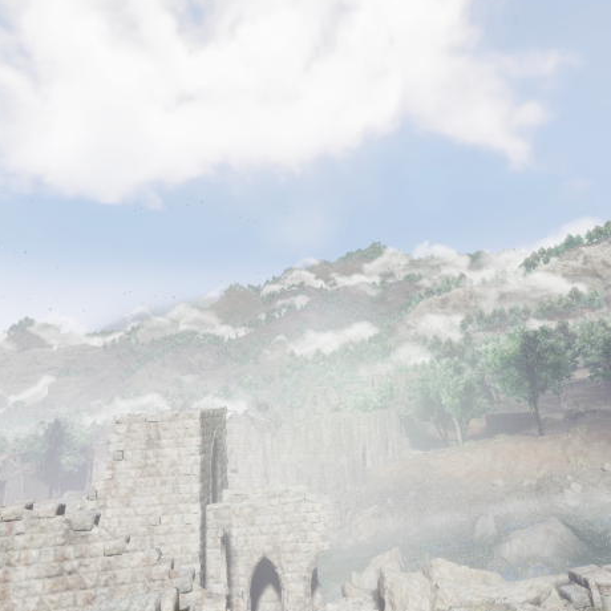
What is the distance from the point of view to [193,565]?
20620 millimetres

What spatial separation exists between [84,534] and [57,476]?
266 ft

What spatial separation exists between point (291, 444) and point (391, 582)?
105 feet

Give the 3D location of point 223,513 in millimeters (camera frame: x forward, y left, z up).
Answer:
(22080, 4002, -10238)

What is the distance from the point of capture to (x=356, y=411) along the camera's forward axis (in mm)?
67858

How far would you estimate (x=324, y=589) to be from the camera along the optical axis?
31681 mm

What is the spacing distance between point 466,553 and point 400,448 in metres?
27.5

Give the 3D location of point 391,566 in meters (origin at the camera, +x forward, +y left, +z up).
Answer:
(30.22, -5.85, -17.57)

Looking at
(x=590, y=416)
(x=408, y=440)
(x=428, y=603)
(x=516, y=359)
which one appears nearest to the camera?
(x=428, y=603)

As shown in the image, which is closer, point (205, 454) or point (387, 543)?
point (205, 454)

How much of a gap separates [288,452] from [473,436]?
103 feet

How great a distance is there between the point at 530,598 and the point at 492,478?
92.4ft

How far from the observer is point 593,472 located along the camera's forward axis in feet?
138

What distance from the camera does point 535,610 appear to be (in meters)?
17.7

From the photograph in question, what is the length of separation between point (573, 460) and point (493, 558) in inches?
765

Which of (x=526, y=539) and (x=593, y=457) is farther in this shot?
(x=593, y=457)

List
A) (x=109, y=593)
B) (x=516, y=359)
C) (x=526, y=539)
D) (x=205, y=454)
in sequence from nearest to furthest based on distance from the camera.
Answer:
(x=109, y=593), (x=205, y=454), (x=526, y=539), (x=516, y=359)

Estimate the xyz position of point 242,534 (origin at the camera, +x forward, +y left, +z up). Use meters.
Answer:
(21.85, 3.04, -11.14)

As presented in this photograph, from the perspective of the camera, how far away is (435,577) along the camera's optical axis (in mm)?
24140

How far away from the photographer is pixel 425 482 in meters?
46.4

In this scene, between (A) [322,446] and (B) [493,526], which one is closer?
(B) [493,526]

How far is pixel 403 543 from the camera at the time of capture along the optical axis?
36828mm

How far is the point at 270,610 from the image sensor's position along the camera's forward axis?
78.9 ft
